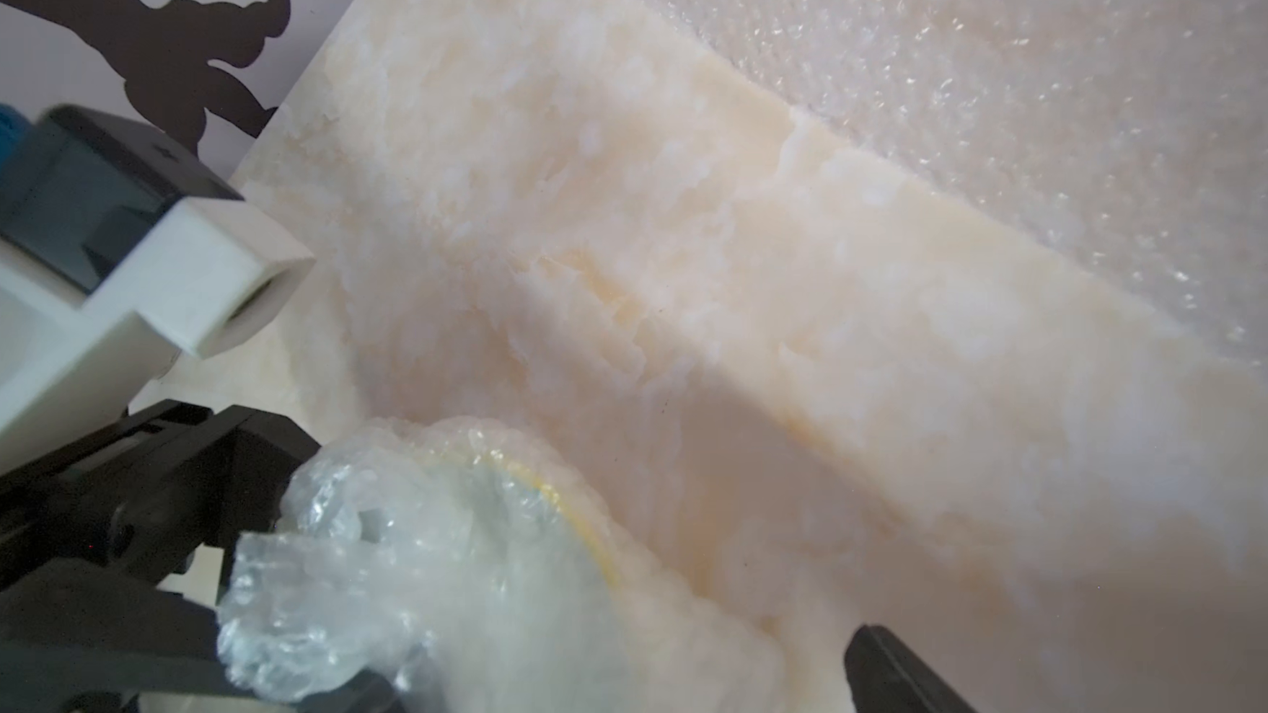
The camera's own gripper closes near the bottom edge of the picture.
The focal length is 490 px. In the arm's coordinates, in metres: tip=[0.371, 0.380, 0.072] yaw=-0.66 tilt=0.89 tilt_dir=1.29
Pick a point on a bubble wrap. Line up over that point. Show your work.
Bubble wrap: pixel (1139, 111)
Where the gripper would land: (738, 636)
Offset right in the picture ≈ 0.120 m
Offset up in the picture ≈ 0.125 m
Picture right, in the arm's axes = (cos(yaw), sin(yaw)) = (cos(-0.66), sin(-0.66)) = (0.790, -0.613)
Picture up, in the arm's axes = (-sin(yaw), cos(yaw)) = (0.613, 0.790)
Move = offset right × picture right + offset up × picture up = 0.120 × (0.790, -0.613) + 0.125 × (0.613, 0.790) = (0.171, 0.025) m
Goal = tip + move = (0.371, 0.380) + (0.171, 0.025) = (0.542, 0.405) m
Length of the move = √(0.171² + 0.025²) = 0.173 m
Already lined up (within 0.02 m)? 0.173 ≥ 0.02, so no
